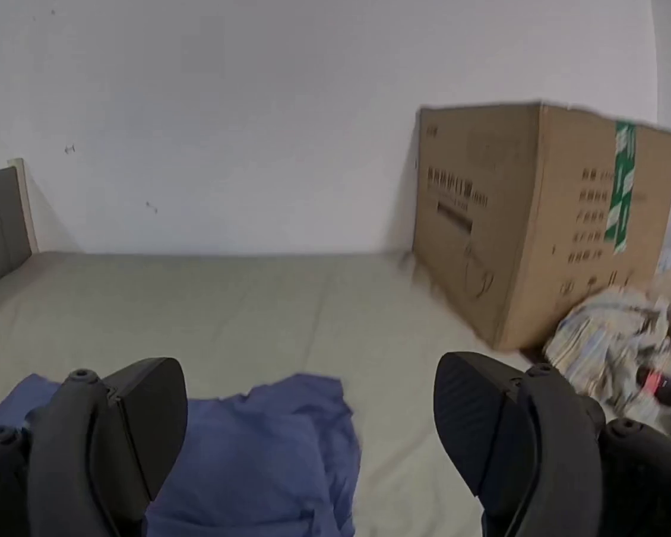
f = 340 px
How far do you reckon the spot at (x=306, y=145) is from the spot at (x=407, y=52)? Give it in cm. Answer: 46.2 cm
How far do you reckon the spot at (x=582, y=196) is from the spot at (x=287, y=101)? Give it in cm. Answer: 86.5 cm
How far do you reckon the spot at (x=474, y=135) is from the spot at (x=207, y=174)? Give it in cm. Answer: 82.0 cm
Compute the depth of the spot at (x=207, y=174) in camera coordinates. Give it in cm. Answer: 102.8 cm
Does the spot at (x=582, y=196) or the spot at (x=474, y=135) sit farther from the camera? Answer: The spot at (x=474, y=135)
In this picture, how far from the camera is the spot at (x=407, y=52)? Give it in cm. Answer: 92.8 cm
